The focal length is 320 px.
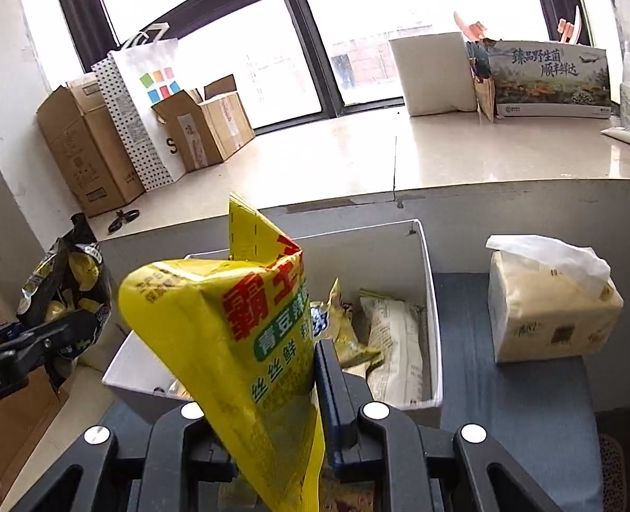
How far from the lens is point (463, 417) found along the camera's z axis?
0.814 feet

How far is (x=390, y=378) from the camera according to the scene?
9.78 inches

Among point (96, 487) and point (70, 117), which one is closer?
point (96, 487)

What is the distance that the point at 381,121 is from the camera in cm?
67.5

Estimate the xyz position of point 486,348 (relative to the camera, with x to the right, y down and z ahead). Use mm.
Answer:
(185, 95, 300)

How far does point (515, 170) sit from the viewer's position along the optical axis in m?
0.333

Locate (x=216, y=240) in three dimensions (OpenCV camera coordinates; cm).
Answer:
(-15.1, -2.4, 48.1)

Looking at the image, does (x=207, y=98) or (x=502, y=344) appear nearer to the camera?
(x=502, y=344)

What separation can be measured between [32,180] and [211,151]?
55.2cm

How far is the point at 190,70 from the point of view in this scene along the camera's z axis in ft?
2.770

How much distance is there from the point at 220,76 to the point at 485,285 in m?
0.933

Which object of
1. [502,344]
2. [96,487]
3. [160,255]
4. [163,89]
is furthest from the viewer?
[163,89]

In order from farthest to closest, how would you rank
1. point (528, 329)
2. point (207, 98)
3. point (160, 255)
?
point (207, 98)
point (160, 255)
point (528, 329)

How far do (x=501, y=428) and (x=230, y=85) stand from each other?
993mm

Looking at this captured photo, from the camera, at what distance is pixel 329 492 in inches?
8.40

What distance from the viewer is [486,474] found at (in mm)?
50

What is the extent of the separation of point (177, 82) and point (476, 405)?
1005mm

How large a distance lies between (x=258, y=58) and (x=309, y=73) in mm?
165

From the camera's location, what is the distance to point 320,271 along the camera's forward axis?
37.1 centimetres

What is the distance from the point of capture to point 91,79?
0.606 meters

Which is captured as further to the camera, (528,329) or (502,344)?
(502,344)

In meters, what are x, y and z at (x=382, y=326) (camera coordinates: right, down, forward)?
(0.067, 0.068, 0.306)

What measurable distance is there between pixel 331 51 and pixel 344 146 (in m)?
0.415
